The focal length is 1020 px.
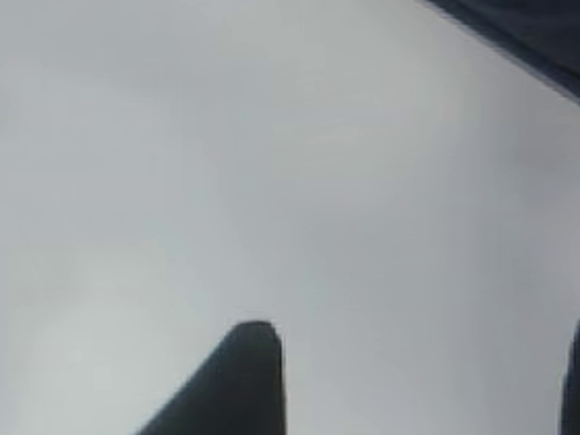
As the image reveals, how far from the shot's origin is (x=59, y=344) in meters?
0.299

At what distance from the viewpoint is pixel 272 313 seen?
0.298 metres

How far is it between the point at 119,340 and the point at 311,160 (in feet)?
0.246

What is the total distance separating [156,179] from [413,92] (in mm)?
82

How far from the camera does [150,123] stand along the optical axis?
0.315 meters

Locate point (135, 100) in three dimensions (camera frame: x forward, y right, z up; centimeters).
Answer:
(31.8, -4.7, 3.6)

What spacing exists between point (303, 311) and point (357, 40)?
0.287 ft

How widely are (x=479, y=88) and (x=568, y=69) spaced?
3.5 centimetres

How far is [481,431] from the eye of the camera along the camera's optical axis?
28.6 cm

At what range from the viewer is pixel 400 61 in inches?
12.48

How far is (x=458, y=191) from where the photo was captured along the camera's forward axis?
12.01 inches

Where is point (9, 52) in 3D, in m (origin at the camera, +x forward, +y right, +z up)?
(0.324, -0.086, 0.051)

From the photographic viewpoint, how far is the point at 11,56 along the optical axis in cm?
32.3

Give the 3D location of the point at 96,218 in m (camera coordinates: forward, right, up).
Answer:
(0.308, -0.056, 0.000)

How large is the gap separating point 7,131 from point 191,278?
7.2cm

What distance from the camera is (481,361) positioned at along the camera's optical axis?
0.956 ft

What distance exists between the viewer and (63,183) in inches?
12.25
